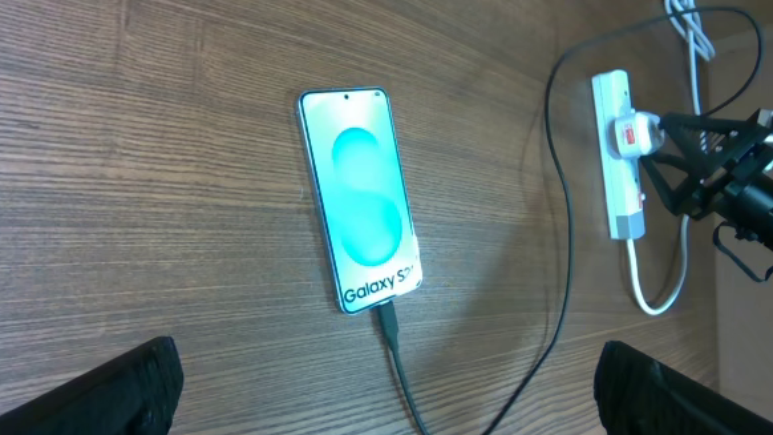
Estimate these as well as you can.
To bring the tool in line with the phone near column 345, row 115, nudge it left.
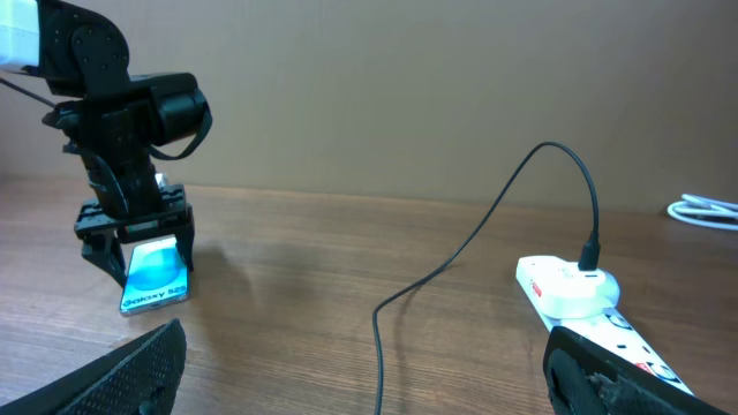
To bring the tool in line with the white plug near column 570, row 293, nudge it right.
